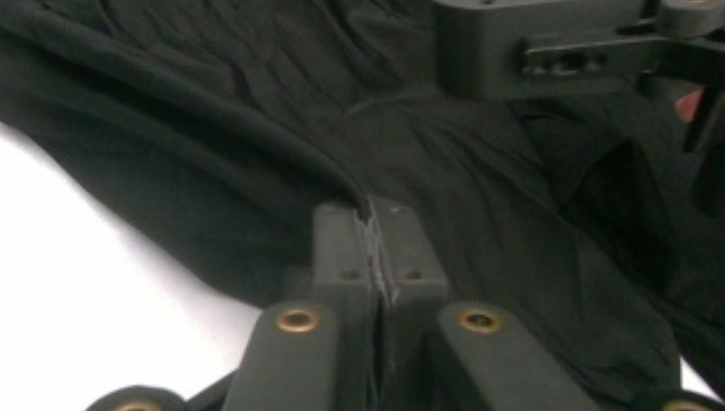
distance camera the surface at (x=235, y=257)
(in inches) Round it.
approximately 6 in

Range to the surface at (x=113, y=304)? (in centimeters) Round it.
approximately 13 cm

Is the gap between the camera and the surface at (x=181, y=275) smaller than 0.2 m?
yes

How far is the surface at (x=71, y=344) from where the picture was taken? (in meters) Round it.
approximately 0.12 m

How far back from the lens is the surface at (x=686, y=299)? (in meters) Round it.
approximately 0.21 m

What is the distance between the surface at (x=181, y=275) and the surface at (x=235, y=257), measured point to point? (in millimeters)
approximately 16 mm

